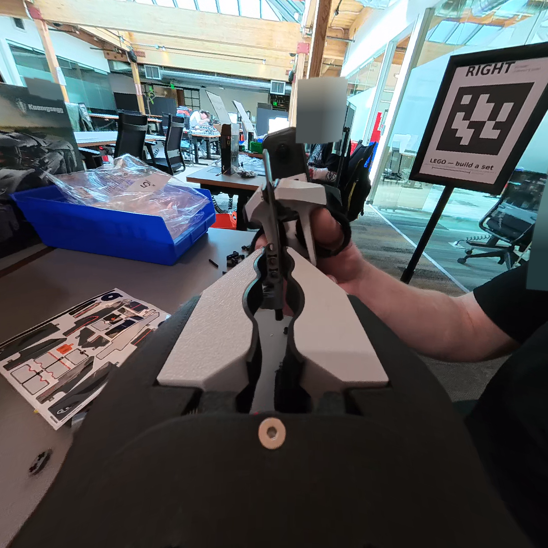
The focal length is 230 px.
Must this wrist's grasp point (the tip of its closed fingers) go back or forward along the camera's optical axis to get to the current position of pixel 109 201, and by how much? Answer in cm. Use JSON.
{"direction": "forward", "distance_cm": 28.2}

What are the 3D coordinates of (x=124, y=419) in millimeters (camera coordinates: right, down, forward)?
(-36, 35, 55)

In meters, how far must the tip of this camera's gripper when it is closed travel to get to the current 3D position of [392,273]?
2.198

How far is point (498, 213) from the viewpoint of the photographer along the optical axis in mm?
2247

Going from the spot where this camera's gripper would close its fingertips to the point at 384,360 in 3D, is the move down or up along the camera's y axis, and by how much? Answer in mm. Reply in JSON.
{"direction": "down", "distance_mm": 41}

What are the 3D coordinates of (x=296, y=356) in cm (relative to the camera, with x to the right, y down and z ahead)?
(0.7, 2.5, 7.0)

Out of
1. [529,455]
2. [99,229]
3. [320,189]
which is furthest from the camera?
[99,229]

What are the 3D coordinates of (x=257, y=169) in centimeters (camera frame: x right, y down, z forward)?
(-14.2, -92.4, 203.0)

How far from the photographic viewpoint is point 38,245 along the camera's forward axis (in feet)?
1.509

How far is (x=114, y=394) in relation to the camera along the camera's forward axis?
0.197ft

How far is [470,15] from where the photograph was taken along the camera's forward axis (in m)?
2.450

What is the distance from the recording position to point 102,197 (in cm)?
45.0

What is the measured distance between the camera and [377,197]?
397.7 centimetres

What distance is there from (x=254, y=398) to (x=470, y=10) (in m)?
4.262

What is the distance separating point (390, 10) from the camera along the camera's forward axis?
3.754 metres

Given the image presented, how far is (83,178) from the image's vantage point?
18.13 inches

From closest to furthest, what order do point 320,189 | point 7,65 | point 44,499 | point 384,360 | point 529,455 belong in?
point 44,499 < point 384,360 < point 320,189 < point 529,455 < point 7,65

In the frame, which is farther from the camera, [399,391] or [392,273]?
[392,273]

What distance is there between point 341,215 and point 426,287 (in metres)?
2.116

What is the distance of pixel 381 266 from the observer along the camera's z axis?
2165 mm

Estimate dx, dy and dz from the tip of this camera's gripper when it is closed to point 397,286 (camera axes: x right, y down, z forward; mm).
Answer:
(160, 32, 146)

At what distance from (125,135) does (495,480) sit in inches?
100.17

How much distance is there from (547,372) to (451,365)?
4.233 ft

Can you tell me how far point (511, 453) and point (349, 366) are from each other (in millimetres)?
351

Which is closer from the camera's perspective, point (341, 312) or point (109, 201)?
point (341, 312)

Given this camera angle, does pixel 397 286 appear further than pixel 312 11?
No

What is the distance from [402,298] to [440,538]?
0.294 m
